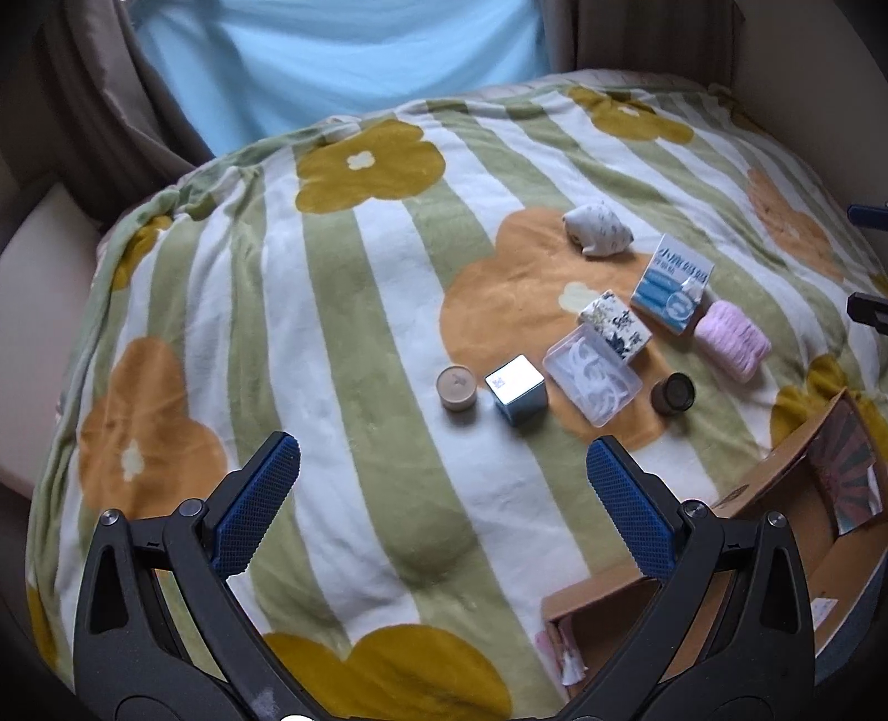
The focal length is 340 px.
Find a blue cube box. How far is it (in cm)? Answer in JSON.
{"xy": [516, 397], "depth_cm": 25.6}
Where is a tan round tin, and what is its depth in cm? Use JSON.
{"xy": [457, 387], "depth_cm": 28.5}
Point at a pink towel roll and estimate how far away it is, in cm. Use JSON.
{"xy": [733, 340], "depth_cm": 24.0}
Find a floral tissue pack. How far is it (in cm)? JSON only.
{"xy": [615, 326], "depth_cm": 28.1}
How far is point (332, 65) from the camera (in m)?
0.682
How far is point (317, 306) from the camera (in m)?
0.363
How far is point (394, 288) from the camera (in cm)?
37.4
